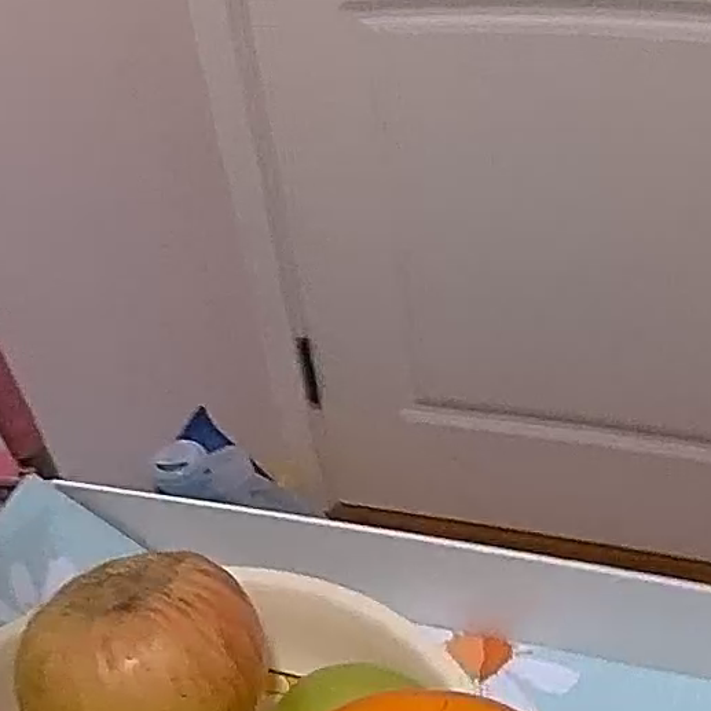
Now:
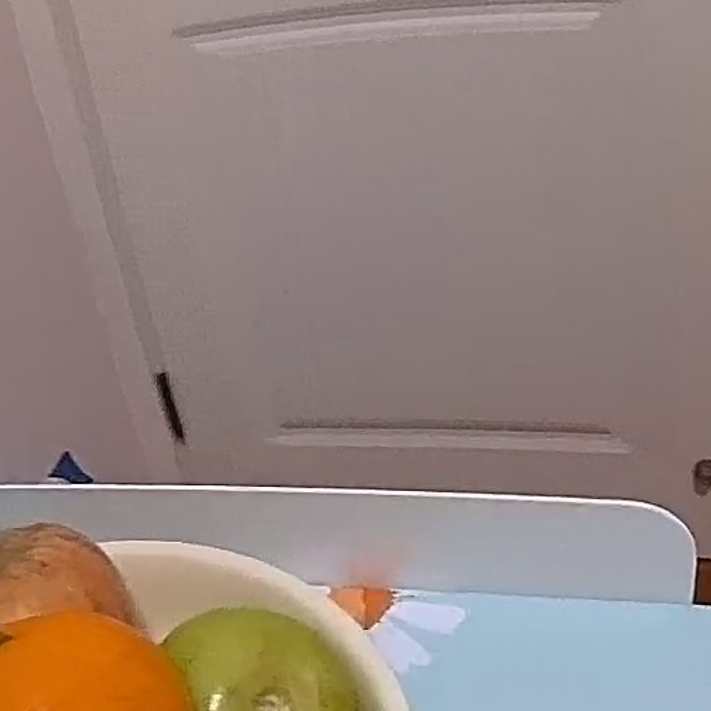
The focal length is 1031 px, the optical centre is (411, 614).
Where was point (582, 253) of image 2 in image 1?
out of view
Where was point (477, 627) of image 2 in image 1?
[588, 691]
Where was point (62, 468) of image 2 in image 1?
[196, 424]
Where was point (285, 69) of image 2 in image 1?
[451, 53]
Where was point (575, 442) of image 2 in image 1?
[706, 451]
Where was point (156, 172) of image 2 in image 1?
[314, 141]
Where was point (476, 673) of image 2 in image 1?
out of view
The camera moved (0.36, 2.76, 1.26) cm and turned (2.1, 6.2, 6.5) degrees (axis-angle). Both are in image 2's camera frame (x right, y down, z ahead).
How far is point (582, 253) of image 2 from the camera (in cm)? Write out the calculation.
Same point in image 1: out of view, so can't triangulate
Depth ≈ 112.4 cm
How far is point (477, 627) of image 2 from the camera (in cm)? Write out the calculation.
Same point in image 1: (588, 691)
Lens distortion: small
Corrected for the turn = (588, 691) rotated by (-2.1, -6.2, -6.5) degrees = (485, 714)
Disparity in y = 714 − 627 = 87 px
Pixels from centre = 714 − 614 = 100 px
Depth = (focal length × move down − pixels from centre × move ahead) / disparity = (1031 × 2.76 − 100 × 1.26) / 87 = (2845.56 − 126) / 87 = 2719.56 / 87 = 31.3 cm
